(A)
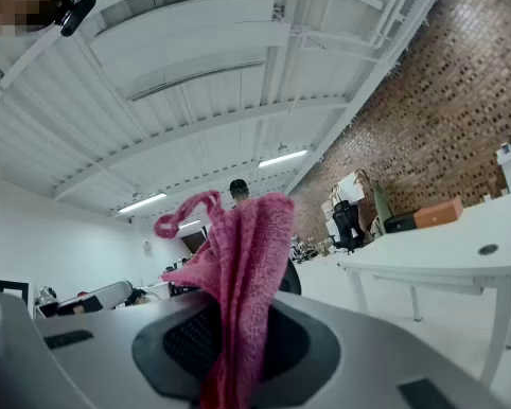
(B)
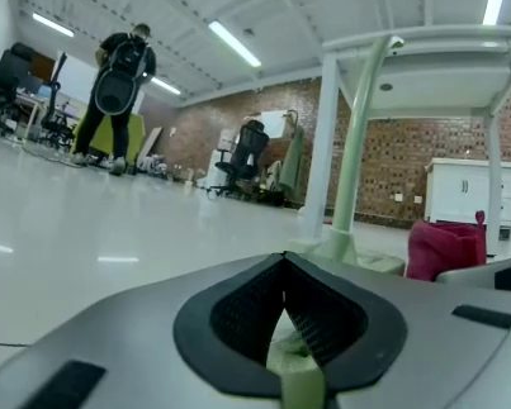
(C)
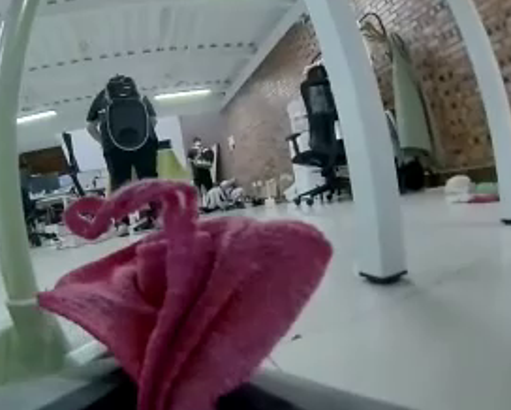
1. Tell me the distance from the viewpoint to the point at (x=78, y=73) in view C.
About 13.6 ft from the camera.
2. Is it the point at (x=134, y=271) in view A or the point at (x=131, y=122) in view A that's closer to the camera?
The point at (x=131, y=122) in view A is closest.
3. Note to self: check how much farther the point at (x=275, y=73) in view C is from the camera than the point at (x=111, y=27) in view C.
About 4.0 ft further away.
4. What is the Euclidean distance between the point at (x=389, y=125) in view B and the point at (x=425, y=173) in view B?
Looks like 2.7 ft.
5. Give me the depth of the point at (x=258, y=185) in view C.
It's about 19.0 ft away.
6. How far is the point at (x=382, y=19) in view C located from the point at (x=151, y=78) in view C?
About 14.0 ft, straight-line.
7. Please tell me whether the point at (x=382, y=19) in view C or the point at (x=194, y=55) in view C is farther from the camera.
The point at (x=194, y=55) in view C is the farther one.
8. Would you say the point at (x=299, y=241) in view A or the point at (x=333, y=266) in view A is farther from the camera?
The point at (x=299, y=241) in view A is further.
